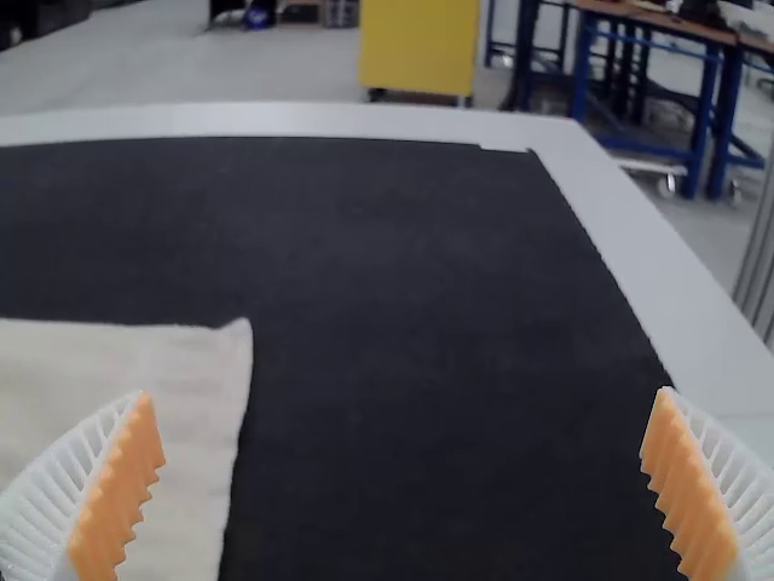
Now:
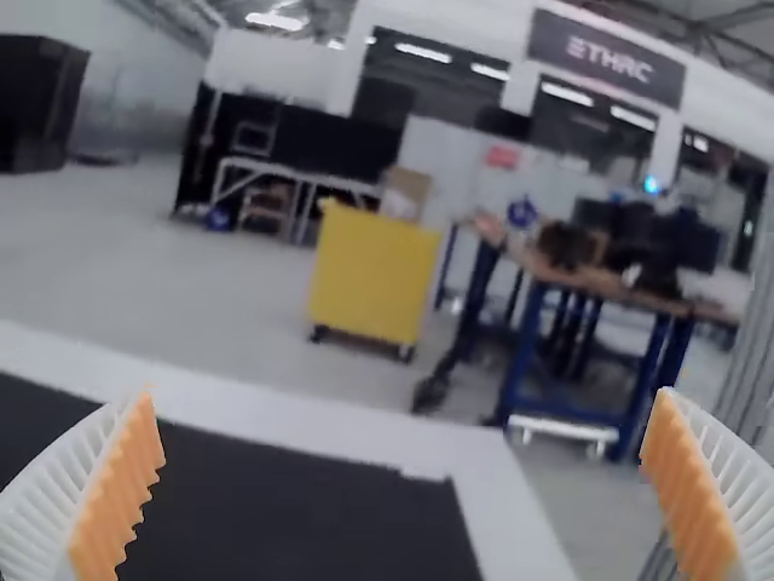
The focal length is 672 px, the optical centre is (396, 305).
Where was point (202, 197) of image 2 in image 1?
[236, 6]
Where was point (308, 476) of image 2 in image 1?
[383, 156]
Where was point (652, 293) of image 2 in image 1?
[697, 23]
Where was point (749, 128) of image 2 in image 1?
out of view
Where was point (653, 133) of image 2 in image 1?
out of view
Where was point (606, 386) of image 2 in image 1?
[667, 127]
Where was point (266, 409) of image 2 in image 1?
[330, 116]
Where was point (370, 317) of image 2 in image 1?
[423, 74]
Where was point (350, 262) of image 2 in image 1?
[394, 24]
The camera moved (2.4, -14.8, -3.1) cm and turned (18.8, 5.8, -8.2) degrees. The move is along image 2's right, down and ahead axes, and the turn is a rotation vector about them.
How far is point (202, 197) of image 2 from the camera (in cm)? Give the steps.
In image 1: (236, 6)
Lens distortion: too large to triangulate
Depth ≈ 560.4 cm
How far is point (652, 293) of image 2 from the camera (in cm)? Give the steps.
In image 1: (697, 23)
Lens distortion: too large to triangulate
Depth ≈ 288.1 cm
